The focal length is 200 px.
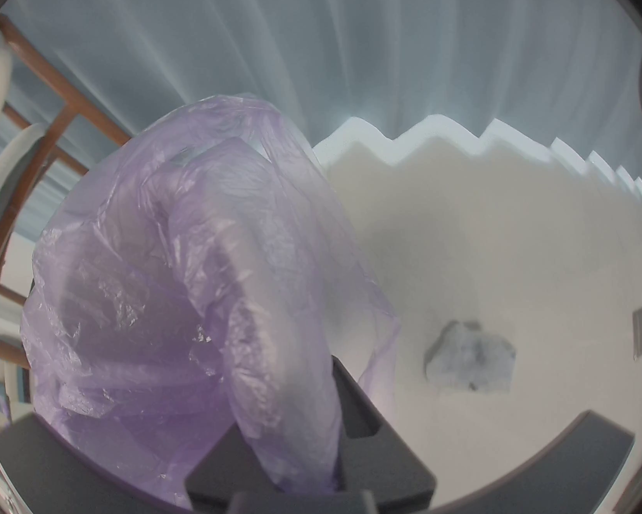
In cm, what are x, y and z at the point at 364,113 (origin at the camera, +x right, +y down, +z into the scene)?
(10.1, -32.6, 39.4)

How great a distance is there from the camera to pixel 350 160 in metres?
0.418

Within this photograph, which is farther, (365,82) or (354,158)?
(354,158)

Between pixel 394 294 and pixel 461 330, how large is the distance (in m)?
0.114

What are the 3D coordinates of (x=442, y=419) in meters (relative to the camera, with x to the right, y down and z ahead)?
(0.179, 0.234, 0.215)

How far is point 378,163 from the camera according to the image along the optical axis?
405 millimetres

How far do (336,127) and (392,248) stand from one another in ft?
1.019

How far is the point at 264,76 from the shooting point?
27.8cm

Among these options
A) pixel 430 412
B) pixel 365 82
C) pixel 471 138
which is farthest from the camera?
pixel 471 138

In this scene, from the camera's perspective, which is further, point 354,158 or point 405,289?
point 354,158

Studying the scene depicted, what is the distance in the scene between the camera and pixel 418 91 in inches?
12.26

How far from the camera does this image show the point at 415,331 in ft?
0.912

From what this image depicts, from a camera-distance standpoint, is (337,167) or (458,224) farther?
(337,167)

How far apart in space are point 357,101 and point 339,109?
44mm

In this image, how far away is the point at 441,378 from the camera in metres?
0.211

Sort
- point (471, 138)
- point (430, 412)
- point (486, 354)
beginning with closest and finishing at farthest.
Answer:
1. point (486, 354)
2. point (430, 412)
3. point (471, 138)

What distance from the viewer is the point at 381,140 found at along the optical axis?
427mm

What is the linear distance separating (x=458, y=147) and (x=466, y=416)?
0.532 m

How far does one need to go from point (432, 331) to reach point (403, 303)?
0.062 m

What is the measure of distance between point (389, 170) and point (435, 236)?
0.557 feet

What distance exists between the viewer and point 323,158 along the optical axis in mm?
437

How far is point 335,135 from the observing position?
17.12 inches

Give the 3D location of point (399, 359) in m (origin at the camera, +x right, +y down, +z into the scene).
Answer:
(0.117, 0.151, 0.267)
